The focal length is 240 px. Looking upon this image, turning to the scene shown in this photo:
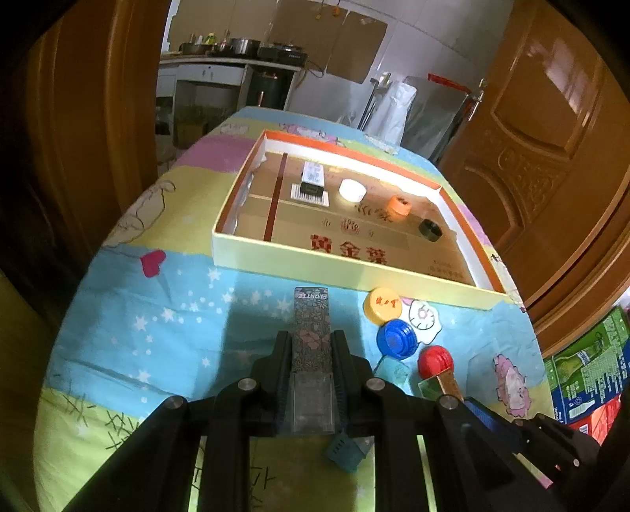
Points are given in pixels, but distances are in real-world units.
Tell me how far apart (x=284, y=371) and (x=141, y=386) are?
8.9 centimetres

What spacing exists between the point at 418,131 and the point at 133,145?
5.617 ft

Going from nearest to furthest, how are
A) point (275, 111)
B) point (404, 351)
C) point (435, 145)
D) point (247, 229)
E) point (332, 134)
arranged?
point (404, 351) → point (247, 229) → point (332, 134) → point (275, 111) → point (435, 145)

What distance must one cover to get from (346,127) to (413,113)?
144.2 centimetres

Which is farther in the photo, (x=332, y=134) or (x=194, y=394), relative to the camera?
(x=332, y=134)

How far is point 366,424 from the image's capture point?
0.065 m

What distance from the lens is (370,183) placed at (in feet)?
1.068

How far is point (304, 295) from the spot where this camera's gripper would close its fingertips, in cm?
2.4

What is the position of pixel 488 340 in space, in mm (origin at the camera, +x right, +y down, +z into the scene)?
(186, 69, 201)

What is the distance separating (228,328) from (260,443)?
2.85 inches

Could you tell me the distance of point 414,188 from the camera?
0.350 m

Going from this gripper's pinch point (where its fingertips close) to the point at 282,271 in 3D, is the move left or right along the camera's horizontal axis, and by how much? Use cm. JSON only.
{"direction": "left", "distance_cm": 2.1}

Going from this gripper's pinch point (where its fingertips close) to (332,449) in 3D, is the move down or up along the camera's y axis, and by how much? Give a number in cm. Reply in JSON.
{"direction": "down", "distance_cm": 6.1}

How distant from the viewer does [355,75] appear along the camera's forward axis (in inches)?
57.07

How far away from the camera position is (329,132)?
459 millimetres

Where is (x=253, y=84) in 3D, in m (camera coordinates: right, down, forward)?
(-0.399, -1.285, 1.222)

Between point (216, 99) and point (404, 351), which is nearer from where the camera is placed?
point (404, 351)

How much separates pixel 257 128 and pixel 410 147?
1428 mm

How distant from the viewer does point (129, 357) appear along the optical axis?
10.7cm

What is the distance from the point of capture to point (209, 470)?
0.137ft

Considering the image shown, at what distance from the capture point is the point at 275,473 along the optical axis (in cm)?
9.6

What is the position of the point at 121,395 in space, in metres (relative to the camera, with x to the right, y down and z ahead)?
(-0.108, 0.068, 0.092)

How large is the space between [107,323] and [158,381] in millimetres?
55

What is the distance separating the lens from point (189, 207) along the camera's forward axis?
0.196m

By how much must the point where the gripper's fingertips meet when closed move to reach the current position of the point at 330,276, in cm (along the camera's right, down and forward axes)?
(1.4, -3.4, 4.7)

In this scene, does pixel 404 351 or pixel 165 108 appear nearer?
pixel 404 351

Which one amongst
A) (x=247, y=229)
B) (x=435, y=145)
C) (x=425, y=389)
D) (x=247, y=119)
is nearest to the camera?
(x=425, y=389)
